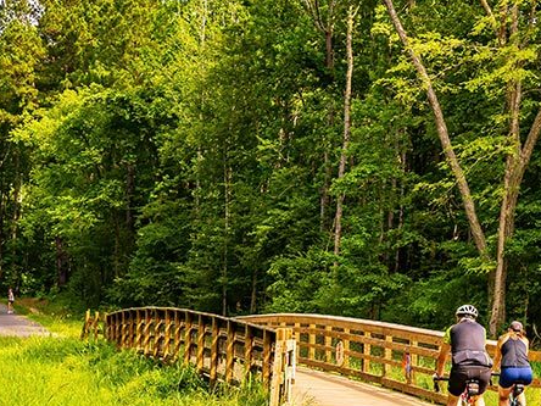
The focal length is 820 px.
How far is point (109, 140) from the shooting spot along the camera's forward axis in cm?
4726

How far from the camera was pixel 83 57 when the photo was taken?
2348 inches

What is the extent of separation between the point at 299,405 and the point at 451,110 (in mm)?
19093

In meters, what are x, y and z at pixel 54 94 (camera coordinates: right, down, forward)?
(-15.19, -7.63, 60.12)

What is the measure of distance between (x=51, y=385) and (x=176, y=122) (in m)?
31.4

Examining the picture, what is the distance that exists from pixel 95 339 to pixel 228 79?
53.0 ft

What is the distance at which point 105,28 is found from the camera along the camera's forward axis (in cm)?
5906

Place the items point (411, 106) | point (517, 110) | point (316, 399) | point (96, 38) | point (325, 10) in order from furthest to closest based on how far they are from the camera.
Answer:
point (96, 38) → point (325, 10) → point (411, 106) → point (517, 110) → point (316, 399)

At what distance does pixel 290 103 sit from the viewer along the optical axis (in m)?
40.4

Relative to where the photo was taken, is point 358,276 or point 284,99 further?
point 284,99

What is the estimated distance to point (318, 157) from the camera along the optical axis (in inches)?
1461

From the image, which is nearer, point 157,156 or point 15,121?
point 157,156

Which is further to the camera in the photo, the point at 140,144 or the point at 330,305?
the point at 140,144

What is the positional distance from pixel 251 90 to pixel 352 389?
23.3 m

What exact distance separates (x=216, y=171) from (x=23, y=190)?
33.7 m

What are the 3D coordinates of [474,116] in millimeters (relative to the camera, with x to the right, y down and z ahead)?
(7434, -3167, 29397)

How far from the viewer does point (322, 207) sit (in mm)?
35168

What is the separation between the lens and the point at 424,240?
2961 cm

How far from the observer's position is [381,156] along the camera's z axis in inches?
1199

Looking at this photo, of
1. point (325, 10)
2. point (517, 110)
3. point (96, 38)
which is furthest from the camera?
point (96, 38)

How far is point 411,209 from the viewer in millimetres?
32307

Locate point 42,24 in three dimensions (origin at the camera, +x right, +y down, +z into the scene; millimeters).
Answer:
(-16575, -12960, 62453)

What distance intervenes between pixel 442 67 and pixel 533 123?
395 centimetres
